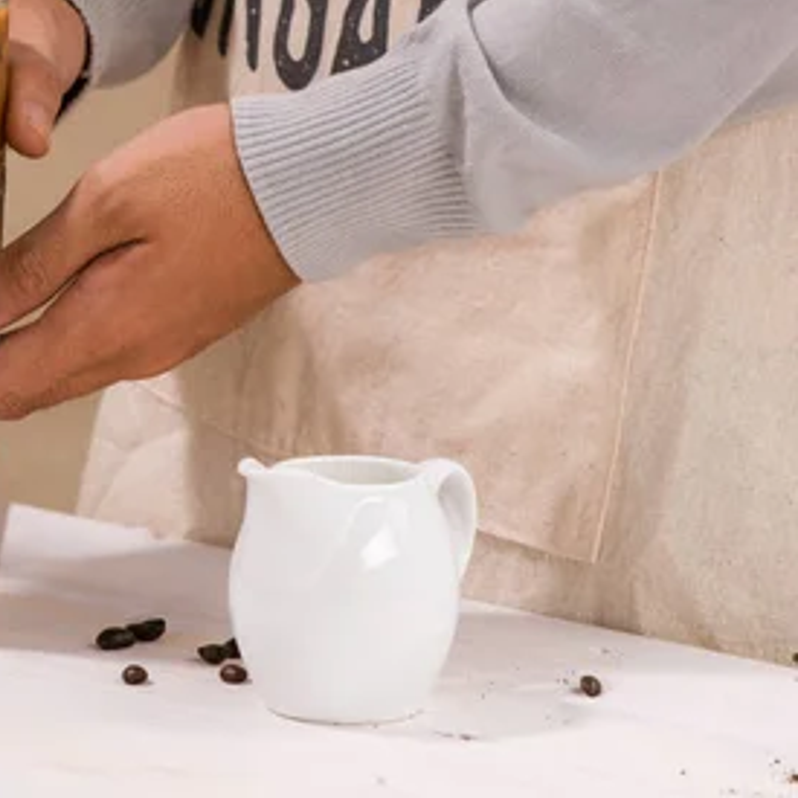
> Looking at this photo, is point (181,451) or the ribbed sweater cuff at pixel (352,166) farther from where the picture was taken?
Point (181,451)
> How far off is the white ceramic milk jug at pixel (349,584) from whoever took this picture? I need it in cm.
~119.3 centimetres
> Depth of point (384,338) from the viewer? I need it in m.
~1.408 metres
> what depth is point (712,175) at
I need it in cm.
~131.7 centimetres
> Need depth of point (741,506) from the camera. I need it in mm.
~1327 millimetres
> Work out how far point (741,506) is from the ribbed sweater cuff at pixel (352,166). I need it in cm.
~18.7 centimetres
